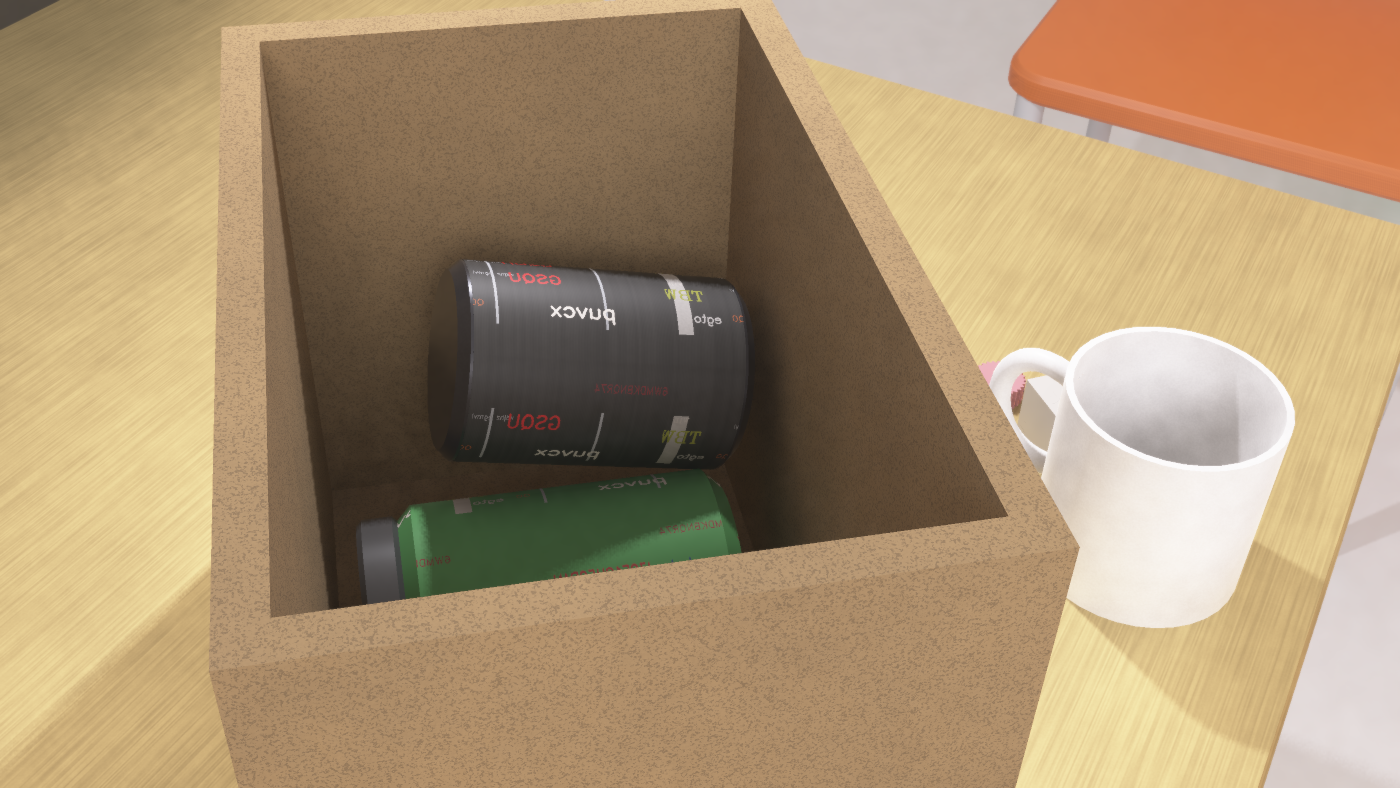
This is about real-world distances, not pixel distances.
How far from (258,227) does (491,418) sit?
11.8cm

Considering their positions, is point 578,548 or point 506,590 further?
point 578,548

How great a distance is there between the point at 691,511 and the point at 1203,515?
7.93 inches

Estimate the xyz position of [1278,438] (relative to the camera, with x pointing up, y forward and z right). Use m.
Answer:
(-0.018, 0.627, 0.231)

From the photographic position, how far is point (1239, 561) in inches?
25.30

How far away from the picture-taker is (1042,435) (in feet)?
2.362

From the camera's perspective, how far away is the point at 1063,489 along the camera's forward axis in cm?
63.9

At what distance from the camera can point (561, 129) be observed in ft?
1.970

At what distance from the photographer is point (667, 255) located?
64.9 centimetres

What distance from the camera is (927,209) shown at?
2.906 ft

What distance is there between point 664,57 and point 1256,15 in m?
1.161

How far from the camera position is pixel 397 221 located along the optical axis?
610mm

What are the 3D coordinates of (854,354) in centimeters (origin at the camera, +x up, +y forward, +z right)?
(1.2, 49.2, 4.8)

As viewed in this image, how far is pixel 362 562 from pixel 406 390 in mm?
129

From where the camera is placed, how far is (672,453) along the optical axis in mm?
581

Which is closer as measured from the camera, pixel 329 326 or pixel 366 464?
pixel 329 326

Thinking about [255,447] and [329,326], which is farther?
[329,326]
